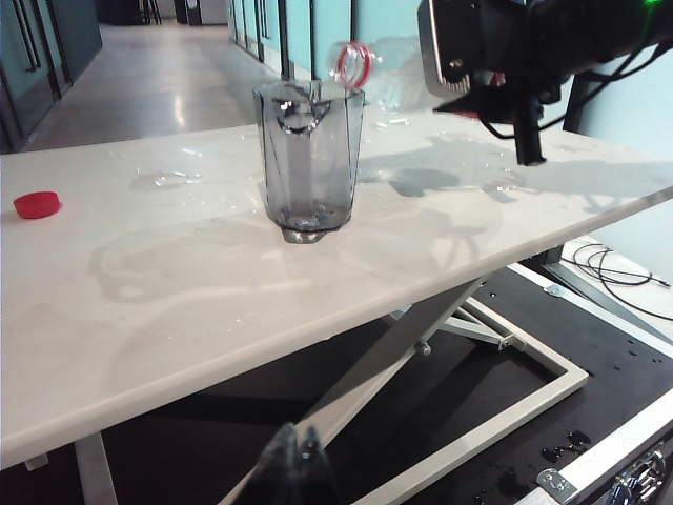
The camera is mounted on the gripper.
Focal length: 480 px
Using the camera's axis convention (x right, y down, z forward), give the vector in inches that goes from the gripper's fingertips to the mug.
(-0.7, -4.1, 9.4)
